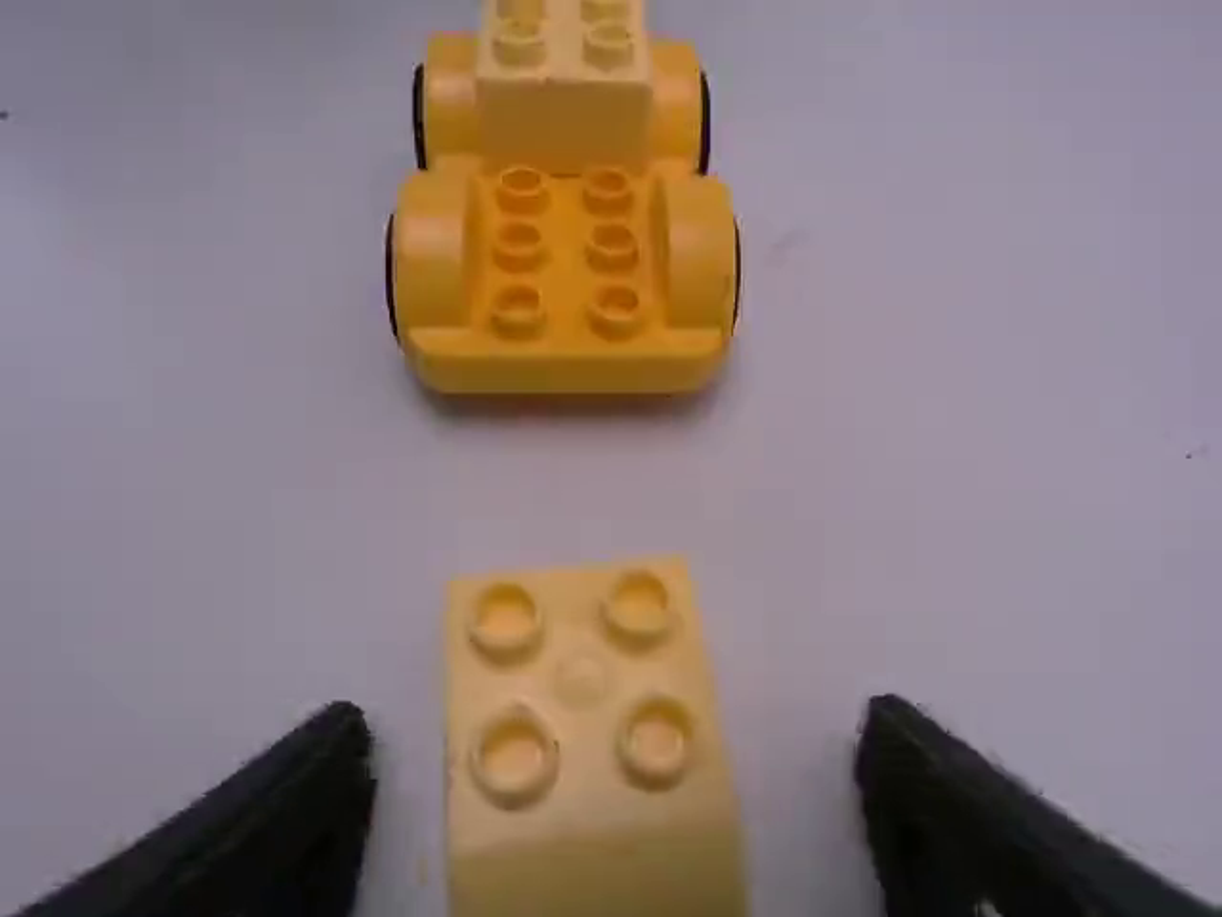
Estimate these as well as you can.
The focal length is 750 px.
breadth of the yellow block located at (x=537, y=281) = 5.6 cm
